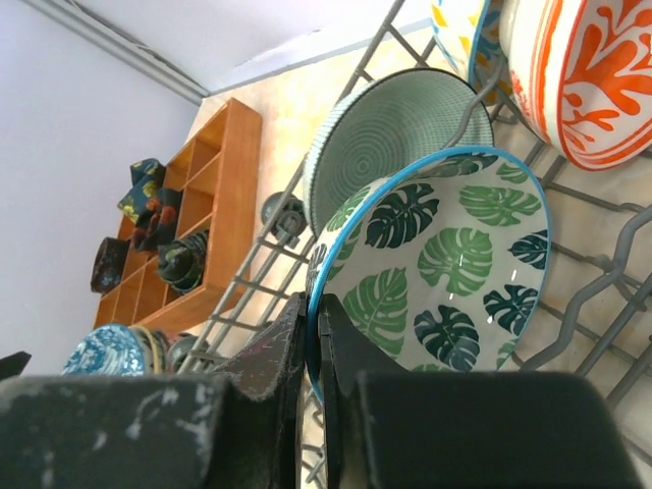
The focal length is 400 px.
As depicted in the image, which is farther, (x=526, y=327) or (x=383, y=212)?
(x=526, y=327)

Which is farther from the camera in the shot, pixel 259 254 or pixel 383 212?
pixel 259 254

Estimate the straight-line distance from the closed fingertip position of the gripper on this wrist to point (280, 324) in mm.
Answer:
42

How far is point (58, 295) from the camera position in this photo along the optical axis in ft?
2.318

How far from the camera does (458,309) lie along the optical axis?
0.612ft

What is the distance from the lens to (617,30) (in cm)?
18.3

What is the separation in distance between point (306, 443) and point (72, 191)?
64.5cm

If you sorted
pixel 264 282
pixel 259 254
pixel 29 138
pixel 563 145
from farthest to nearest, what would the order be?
pixel 29 138 → pixel 259 254 → pixel 264 282 → pixel 563 145

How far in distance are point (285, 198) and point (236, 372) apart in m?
0.172

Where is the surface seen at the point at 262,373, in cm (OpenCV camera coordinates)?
(-1.2, 2.4, 7.7)

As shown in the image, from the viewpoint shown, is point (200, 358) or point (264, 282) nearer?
point (200, 358)

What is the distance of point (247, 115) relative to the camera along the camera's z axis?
0.501m

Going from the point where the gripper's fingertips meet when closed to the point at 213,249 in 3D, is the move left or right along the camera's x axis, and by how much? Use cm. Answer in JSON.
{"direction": "left", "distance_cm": 10.7}

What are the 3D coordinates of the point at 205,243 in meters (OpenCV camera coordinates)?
(-0.124, -0.004, 0.410)

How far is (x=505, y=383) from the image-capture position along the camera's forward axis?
0.113 feet

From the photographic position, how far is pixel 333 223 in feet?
0.444

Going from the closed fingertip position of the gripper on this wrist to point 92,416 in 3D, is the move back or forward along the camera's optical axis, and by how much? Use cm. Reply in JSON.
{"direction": "back", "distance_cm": 11.7}

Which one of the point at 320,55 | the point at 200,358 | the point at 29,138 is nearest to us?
the point at 200,358

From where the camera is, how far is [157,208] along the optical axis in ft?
1.729

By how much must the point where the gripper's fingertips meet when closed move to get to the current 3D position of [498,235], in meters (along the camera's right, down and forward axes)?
(0.081, -0.026, 0.029)

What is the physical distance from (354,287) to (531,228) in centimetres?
8.2

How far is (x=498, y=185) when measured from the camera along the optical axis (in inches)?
6.34

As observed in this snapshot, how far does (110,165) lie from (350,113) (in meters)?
0.687

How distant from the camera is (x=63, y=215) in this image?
0.692m

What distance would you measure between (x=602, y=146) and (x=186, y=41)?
641 mm

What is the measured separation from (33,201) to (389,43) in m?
0.634

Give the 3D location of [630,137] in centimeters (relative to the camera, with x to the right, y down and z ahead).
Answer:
(13.9, -5.1, 18.0)
